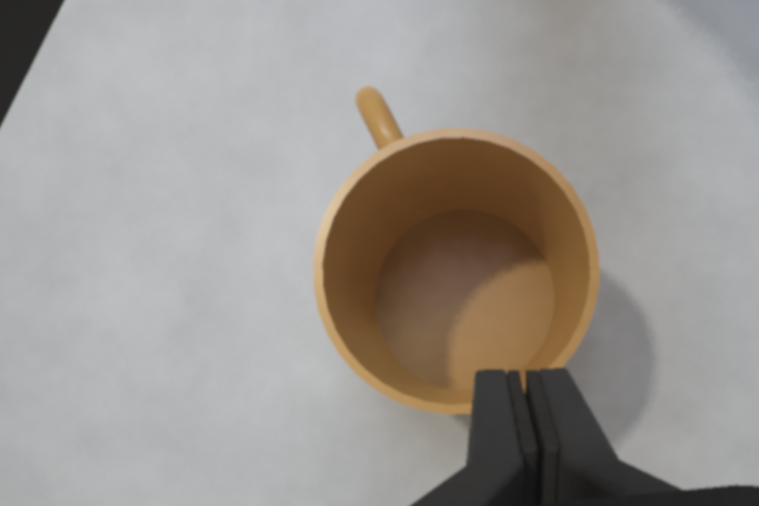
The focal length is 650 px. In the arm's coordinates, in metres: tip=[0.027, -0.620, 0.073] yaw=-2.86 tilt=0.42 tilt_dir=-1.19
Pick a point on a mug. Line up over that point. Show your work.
Mug: at (451, 262)
Going straight down, the gripper lands at: (500, 397)
Offset right in the picture ≈ -0.019 m
Offset up in the picture ≈ 0.057 m
Picture right, in the arm's axes = (cos(yaw), sin(yaw)) = (cos(-2.86), sin(-2.86)) = (-0.961, -0.278)
Picture up, in the arm's axes = (-sin(yaw), cos(yaw)) = (0.278, -0.961)
Move = offset right × picture right + offset up × picture up = -0.019 × (-0.961, -0.278) + 0.057 × (0.278, -0.961) = (0.034, -0.049) m
Goal = tip + move = (0.027, -0.620) + (0.034, -0.049) = (0.061, -0.669) m
Distance to move = √(0.034² + (-0.049)²) = 0.060 m
Lined up already (within 0.02 m)? 0.060 ≥ 0.02, so no
